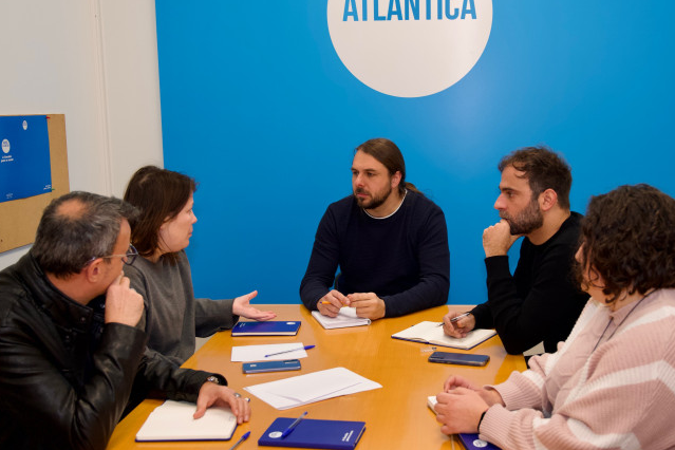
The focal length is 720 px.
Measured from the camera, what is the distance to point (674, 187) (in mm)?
3780

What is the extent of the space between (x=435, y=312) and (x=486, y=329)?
31 centimetres

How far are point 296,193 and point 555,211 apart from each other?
1.80 metres

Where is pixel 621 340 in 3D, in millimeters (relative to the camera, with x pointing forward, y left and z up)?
(1524, -607, -247)

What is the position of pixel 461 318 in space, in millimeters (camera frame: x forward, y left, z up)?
(2505, -431, -326)

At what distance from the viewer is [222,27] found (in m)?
4.05

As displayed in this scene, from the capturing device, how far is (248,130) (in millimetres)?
4084

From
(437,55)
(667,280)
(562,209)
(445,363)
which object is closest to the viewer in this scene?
(667,280)

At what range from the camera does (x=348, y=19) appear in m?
3.94

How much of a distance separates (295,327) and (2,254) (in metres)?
1.43

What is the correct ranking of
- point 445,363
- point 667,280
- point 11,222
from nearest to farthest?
point 667,280, point 445,363, point 11,222

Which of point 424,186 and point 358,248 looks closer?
point 358,248

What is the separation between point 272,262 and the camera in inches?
164

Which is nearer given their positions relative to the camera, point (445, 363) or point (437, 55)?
point (445, 363)

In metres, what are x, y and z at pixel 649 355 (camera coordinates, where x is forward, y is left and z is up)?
(1.46, -0.64, -0.27)

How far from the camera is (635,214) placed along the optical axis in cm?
163

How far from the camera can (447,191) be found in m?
3.96

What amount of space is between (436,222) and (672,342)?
1869 mm

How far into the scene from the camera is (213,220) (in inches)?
164

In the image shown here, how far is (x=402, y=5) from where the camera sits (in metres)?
3.88

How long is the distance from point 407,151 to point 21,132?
1.92 meters

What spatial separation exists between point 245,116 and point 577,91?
1.81m

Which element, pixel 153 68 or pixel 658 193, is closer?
pixel 658 193
